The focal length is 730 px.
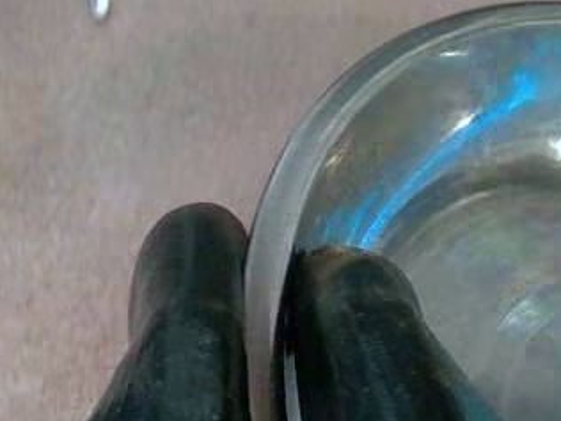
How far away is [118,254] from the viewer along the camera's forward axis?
138 mm

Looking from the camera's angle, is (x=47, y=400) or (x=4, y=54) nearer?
(x=47, y=400)

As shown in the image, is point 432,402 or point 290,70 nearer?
point 432,402

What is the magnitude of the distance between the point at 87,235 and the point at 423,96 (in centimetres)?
6.9

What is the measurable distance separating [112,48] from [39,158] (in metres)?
0.037

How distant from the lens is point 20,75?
161mm

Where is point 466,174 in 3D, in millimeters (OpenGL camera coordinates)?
(37, 7, -148)

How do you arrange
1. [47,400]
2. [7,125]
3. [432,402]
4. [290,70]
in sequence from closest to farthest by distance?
[432,402] → [47,400] → [7,125] → [290,70]

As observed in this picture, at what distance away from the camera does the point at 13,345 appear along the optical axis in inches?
4.92

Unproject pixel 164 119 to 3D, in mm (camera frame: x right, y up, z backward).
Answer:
(-26, 20, -160)

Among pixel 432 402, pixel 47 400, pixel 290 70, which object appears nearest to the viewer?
pixel 432 402

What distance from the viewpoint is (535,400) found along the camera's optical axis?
129 mm

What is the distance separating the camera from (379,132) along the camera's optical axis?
0.128 meters

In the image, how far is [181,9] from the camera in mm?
184

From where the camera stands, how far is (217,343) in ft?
0.224

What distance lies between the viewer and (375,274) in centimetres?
8.3

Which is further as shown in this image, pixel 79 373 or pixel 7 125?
pixel 7 125

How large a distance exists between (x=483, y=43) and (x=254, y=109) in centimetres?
5.3

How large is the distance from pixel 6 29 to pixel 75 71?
0.072ft

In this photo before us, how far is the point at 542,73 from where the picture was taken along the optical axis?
146 millimetres

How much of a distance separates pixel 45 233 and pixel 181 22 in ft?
0.231

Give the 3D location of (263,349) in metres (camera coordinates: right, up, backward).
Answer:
(-0.002, -0.016, -0.083)

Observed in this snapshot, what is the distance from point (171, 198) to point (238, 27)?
0.190 ft
